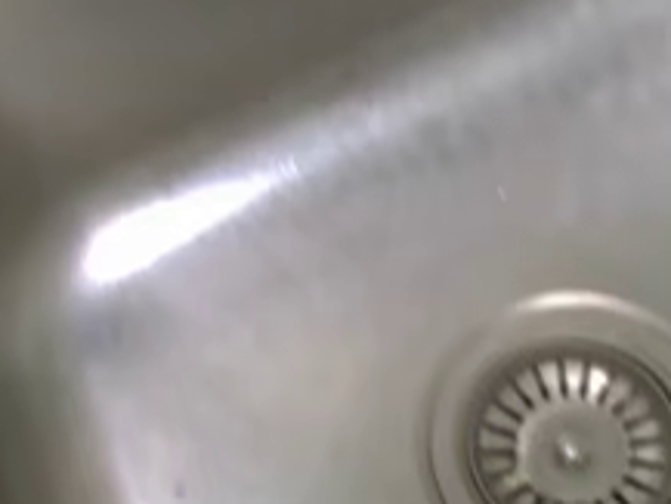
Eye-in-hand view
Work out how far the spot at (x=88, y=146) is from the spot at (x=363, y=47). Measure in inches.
Somewhere around 4.6 inches.

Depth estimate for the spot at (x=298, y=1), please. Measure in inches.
It's 14.9 inches away.

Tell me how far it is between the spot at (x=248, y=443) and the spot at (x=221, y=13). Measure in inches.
Just about 6.5 inches.

